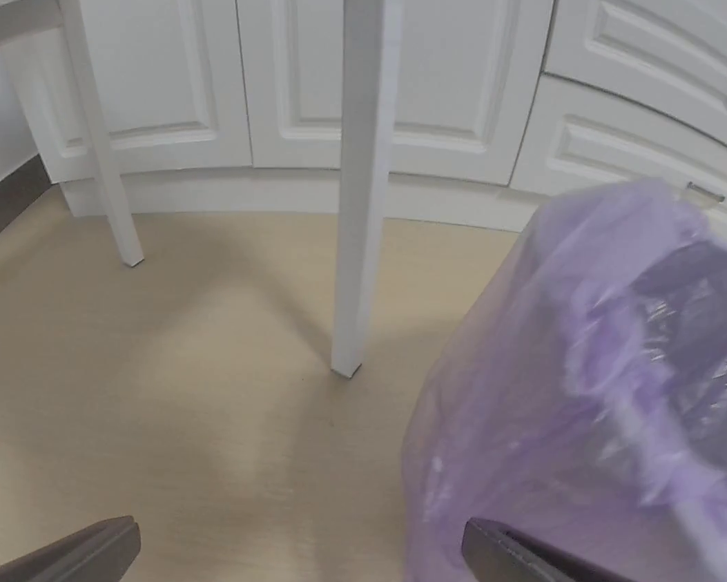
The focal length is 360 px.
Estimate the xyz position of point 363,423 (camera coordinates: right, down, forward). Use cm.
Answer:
(0.2, 12.4, 32.4)

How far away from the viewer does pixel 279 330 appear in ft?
1.313

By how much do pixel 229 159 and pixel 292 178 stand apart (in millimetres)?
103

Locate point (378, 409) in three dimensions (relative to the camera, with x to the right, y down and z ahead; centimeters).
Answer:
(1.7, 11.4, 33.7)

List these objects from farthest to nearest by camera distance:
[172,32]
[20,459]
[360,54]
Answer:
[172,32], [20,459], [360,54]

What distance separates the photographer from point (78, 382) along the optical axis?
310 millimetres

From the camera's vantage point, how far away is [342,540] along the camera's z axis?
0.789 feet

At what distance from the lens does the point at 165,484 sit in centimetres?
24.9

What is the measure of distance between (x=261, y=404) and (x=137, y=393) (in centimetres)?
13.5

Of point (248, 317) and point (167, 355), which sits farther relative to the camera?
point (248, 317)

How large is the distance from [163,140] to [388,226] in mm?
385

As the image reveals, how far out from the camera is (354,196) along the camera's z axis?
0.773ft

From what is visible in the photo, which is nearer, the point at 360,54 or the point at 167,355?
the point at 360,54

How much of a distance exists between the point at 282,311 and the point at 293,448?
179 millimetres

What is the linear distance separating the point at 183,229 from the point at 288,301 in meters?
0.261

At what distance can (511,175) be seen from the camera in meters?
0.556

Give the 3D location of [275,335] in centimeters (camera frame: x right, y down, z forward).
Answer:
(-9.9, 4.9, 39.4)

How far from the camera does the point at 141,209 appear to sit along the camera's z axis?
1.902ft

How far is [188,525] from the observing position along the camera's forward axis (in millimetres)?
226

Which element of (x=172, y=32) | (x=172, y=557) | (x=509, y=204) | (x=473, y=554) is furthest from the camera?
(x=509, y=204)

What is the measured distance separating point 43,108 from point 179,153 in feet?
0.854

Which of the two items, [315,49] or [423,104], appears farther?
[423,104]

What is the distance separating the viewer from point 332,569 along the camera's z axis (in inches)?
8.75
